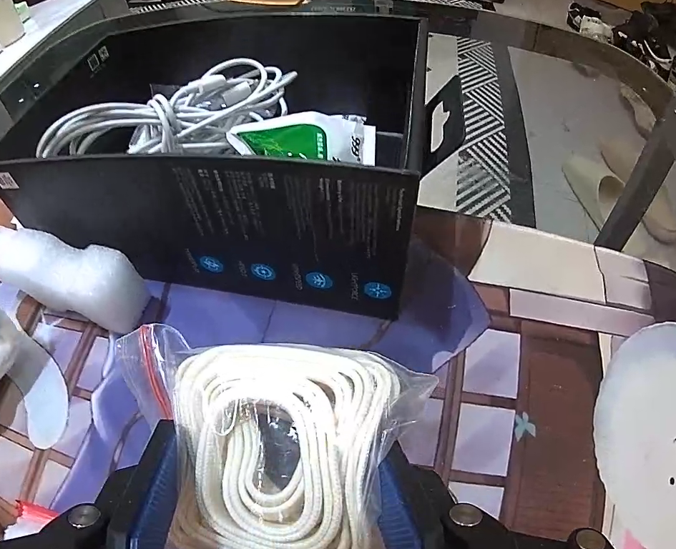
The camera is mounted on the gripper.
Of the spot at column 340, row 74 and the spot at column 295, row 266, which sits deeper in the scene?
the spot at column 340, row 74
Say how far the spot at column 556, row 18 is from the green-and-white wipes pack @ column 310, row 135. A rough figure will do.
174 centimetres
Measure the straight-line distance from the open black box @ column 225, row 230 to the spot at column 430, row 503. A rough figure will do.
11 centimetres
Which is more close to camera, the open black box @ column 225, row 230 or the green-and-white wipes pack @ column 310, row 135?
the open black box
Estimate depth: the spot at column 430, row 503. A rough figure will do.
8 centimetres
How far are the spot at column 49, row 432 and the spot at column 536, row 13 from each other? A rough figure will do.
187 centimetres
